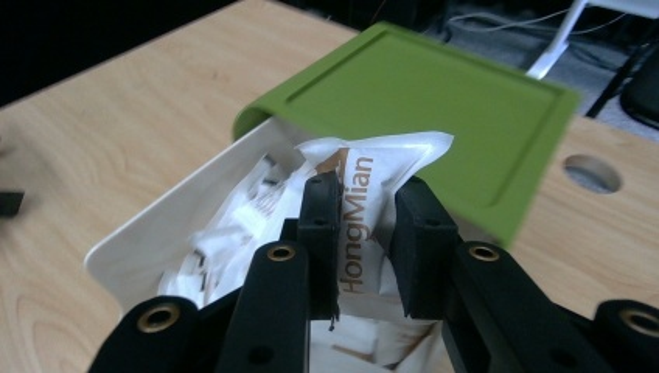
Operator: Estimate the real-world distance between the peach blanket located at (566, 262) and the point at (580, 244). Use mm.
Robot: not in this picture
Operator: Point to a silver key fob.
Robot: silver key fob not visible
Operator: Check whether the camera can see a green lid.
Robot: yes
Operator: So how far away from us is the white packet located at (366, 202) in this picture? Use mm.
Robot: 91
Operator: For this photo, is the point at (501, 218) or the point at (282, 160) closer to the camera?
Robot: point at (501, 218)
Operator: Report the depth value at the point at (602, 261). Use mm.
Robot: 261
